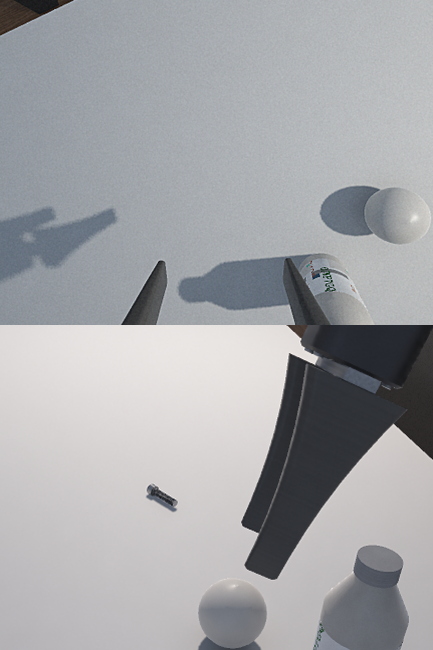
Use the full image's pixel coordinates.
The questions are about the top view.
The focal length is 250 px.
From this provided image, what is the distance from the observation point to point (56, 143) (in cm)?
38.9

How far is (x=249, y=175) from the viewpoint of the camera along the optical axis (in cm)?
31.3

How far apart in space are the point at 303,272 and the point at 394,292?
109mm

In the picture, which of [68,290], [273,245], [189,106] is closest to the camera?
[273,245]

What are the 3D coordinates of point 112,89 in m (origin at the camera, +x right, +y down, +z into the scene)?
(-0.141, -0.099, 0.360)

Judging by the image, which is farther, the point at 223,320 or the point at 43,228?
the point at 43,228

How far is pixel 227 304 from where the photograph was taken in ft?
1.079

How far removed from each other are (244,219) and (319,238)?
0.306 ft

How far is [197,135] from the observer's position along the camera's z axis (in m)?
0.330

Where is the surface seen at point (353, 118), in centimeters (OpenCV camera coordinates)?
(15.5, -4.9, 27.8)

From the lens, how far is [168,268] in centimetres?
34.9

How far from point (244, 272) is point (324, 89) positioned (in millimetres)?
244

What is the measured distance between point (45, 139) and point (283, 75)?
35.2 cm

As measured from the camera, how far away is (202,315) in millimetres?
339

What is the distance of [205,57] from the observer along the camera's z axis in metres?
0.322

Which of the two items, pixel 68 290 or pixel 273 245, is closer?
pixel 273 245

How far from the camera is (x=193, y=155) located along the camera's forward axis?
33.2cm
